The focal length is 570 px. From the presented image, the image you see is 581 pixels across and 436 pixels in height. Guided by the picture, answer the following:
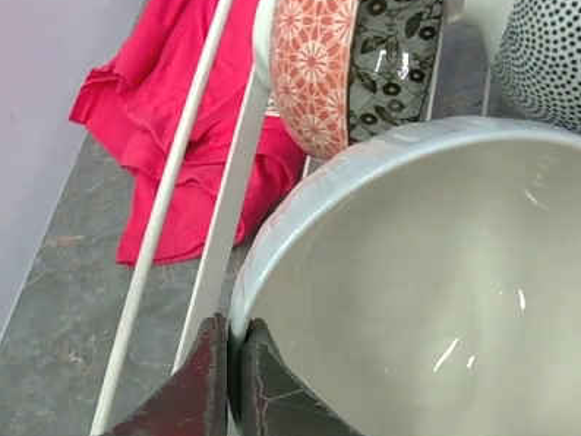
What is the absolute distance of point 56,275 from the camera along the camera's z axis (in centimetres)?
49.7

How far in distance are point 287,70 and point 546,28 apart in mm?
84

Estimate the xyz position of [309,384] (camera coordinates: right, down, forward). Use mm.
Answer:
(5, 48, 161)

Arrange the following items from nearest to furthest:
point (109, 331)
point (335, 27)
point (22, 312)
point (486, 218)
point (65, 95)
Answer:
point (486, 218)
point (335, 27)
point (109, 331)
point (22, 312)
point (65, 95)

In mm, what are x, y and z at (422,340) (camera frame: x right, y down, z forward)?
(40, 38, 175)

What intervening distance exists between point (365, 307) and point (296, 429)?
0.309 ft

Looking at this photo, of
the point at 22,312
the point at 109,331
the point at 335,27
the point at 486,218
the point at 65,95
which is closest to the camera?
the point at 486,218

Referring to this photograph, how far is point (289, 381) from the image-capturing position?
0.098m

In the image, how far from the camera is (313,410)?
8.6 centimetres

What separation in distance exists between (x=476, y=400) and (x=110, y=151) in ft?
1.419

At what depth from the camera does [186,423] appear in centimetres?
7.9

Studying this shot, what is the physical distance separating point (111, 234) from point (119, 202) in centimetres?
3.0

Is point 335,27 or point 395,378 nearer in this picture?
point 395,378

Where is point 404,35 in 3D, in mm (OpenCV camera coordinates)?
(55, -88, 292)

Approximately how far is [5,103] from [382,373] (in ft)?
1.800

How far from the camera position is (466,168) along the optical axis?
5.83 inches

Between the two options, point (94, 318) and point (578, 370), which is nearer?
point (578, 370)

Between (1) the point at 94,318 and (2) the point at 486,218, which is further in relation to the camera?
(1) the point at 94,318

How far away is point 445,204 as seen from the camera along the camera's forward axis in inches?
6.21

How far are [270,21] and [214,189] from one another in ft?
0.507

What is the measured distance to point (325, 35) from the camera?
198mm

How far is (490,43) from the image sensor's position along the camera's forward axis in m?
0.202

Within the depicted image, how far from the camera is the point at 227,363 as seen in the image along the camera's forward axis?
0.107 metres
